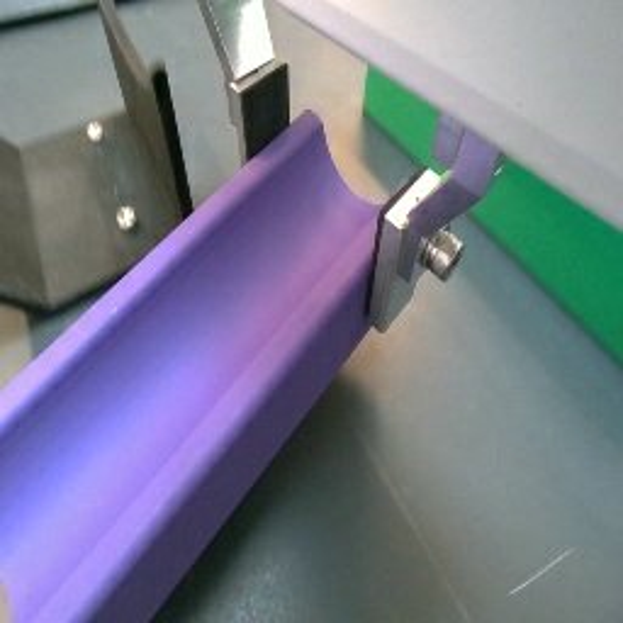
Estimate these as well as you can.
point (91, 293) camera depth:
19 cm
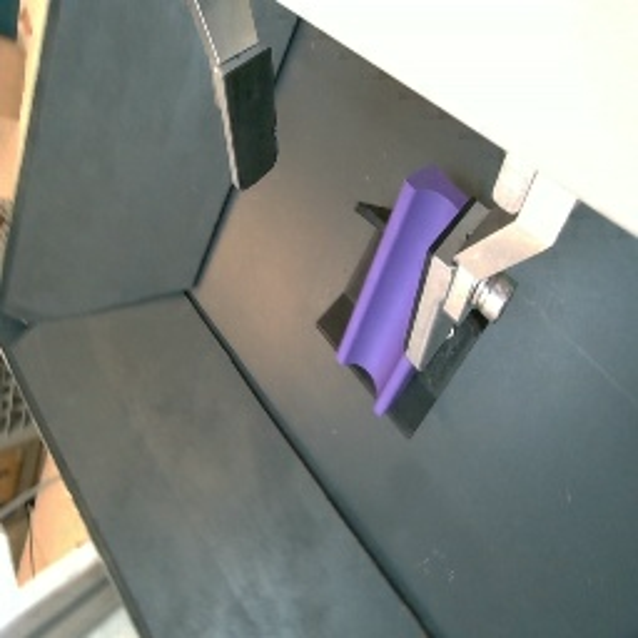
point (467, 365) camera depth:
35 cm
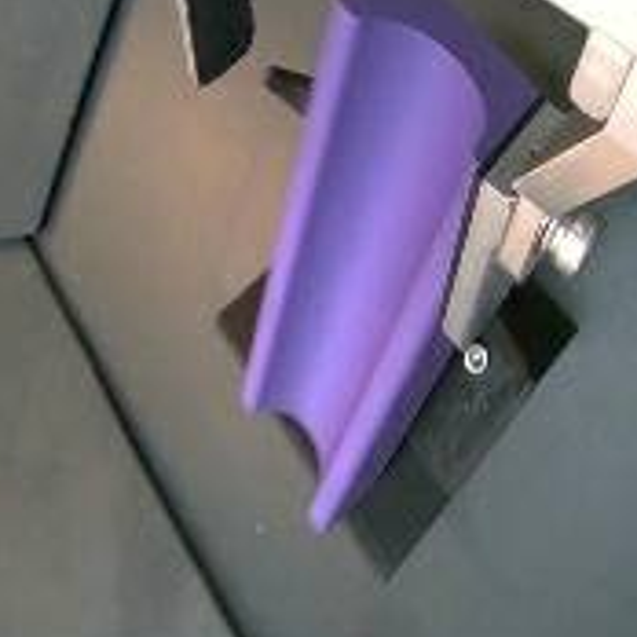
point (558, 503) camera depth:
24 cm
